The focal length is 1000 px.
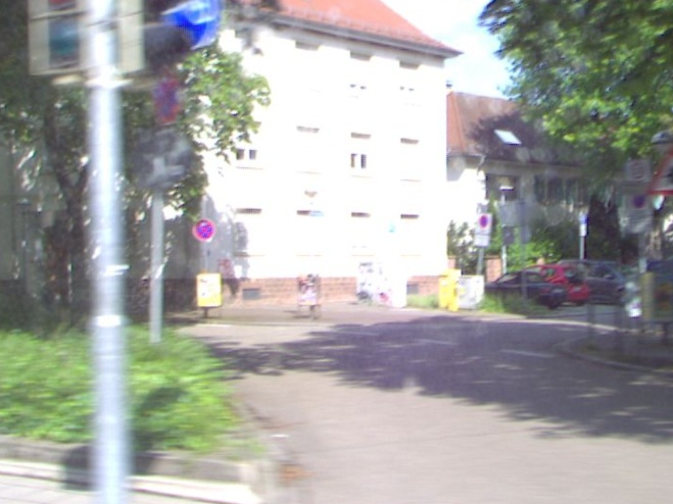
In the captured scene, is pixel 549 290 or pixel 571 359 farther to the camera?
pixel 549 290

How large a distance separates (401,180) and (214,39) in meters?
35.6

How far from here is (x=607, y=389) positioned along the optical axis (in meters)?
12.2

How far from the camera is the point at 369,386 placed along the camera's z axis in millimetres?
12855

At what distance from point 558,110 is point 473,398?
36.1 metres

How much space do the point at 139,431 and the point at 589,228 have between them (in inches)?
1822

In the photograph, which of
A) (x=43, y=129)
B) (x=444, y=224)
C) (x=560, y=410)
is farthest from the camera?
(x=444, y=224)

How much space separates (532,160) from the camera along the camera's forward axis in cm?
5283

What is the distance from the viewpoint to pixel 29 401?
8.25 metres

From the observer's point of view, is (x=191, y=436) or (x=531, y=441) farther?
(x=531, y=441)

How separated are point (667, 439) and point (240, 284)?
28.0 m

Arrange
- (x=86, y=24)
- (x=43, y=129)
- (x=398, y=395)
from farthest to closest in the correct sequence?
(x=43, y=129), (x=398, y=395), (x=86, y=24)

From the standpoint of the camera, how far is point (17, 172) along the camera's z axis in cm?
3851

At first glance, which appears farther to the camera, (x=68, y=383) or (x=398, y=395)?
(x=398, y=395)

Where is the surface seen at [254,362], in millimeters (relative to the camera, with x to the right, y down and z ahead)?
(-1341, 1759, 16496)

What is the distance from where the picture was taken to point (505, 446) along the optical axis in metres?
8.49

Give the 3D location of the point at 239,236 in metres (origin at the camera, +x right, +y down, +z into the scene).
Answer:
(-3.45, -0.54, 36.20)

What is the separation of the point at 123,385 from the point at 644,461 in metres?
4.45

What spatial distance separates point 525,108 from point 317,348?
31464mm

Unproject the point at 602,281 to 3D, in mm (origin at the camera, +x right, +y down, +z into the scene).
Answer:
(9844, 1045, 36692)

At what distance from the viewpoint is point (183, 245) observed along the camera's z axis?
3529 centimetres

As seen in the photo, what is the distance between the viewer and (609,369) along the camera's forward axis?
14792mm

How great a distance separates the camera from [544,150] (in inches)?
1872
